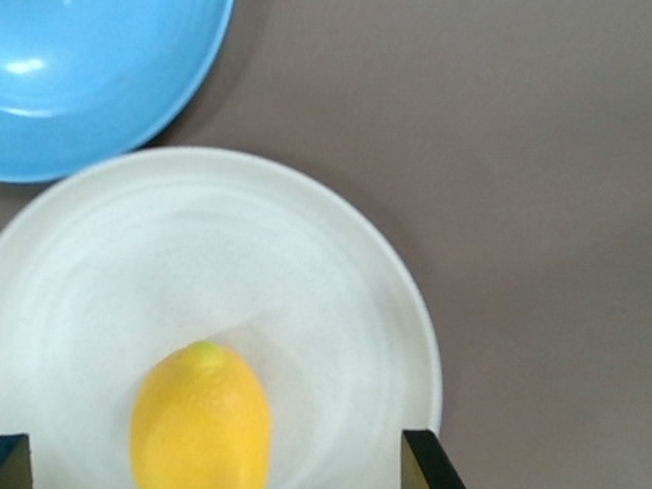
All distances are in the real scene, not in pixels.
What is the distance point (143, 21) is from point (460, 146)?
0.159 meters

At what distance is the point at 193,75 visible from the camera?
267 mm

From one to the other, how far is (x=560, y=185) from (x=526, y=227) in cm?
2.5

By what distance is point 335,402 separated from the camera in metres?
0.301

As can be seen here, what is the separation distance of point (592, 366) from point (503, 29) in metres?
0.167

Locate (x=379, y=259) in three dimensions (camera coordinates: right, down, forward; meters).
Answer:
(0.023, 0.006, 0.280)

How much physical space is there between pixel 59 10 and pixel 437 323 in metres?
0.234

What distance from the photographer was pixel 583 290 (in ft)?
1.033

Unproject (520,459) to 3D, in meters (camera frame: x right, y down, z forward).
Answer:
(0.096, 0.107, 0.328)

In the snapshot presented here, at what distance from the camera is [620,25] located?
0.295m

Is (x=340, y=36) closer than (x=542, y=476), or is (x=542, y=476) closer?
(x=340, y=36)

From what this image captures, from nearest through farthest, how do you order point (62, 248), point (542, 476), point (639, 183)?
point (62, 248) < point (639, 183) < point (542, 476)

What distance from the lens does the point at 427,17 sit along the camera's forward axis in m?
0.290

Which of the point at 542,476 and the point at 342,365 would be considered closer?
the point at 342,365

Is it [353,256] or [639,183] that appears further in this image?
[639,183]

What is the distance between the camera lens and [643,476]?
1.092ft

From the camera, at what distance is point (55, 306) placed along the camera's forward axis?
0.289 meters

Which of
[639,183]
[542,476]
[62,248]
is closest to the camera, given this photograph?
[62,248]

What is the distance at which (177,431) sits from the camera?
0.254 metres

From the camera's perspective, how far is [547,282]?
1.029 ft

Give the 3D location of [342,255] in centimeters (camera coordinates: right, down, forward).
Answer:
(0.7, 0.4, 28.2)

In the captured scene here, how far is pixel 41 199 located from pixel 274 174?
0.346 ft

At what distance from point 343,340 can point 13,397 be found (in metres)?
0.162
